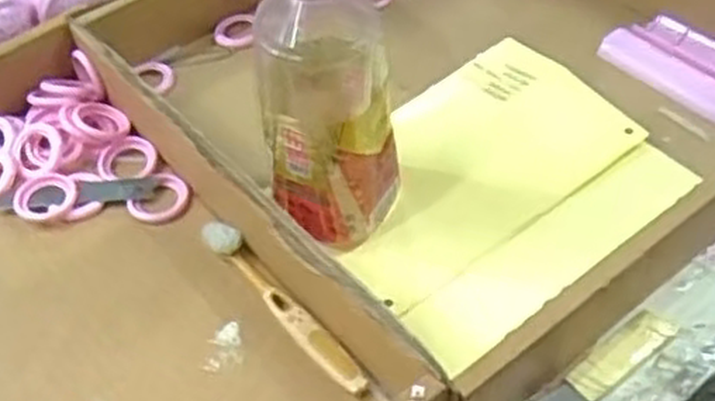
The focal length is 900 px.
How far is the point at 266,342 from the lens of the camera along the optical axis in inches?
19.09

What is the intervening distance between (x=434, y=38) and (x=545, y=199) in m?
0.175

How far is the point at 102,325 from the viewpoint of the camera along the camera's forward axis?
1.615ft

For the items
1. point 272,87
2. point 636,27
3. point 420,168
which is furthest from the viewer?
point 636,27

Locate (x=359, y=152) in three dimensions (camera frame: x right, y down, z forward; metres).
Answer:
(0.001, -0.025, 0.472)

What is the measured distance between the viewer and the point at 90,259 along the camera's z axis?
1.718 feet

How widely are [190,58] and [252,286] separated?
21.2 cm

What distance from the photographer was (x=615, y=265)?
449 mm

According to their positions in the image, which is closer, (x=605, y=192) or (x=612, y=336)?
(x=612, y=336)

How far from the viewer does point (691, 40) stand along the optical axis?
0.614 m

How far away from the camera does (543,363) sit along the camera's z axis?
0.463 m

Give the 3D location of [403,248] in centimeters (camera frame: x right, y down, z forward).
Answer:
(2.6, 2.8, 52.5)

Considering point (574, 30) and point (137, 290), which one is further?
point (574, 30)

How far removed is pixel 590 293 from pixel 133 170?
0.298m

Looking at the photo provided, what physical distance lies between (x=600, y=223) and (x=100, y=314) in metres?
0.285

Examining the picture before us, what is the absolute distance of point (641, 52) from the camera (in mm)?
617

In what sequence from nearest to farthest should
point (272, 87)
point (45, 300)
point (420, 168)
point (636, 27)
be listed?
point (272, 87) → point (45, 300) → point (420, 168) → point (636, 27)

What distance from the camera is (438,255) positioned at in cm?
52.0

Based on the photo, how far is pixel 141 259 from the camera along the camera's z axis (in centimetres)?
52.2

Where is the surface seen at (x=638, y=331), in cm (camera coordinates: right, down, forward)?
(14.7, 6.9, 48.1)

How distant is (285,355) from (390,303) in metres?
0.065
